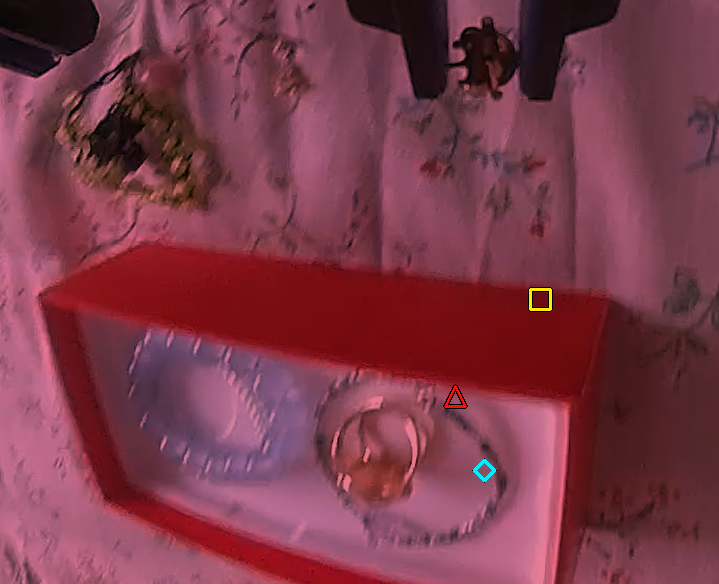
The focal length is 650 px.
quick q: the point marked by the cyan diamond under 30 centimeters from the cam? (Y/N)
Y.
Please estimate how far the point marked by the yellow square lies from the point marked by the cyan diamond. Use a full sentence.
The distance of the point marked by the yellow square from the point marked by the cyan diamond is about 5.0 centimeters.
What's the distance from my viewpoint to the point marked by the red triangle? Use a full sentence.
The depth at the point marked by the red triangle is 16.4 centimeters.
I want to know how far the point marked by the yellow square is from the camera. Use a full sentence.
From the lens, the point marked by the yellow square is about 17.3 centimeters away.
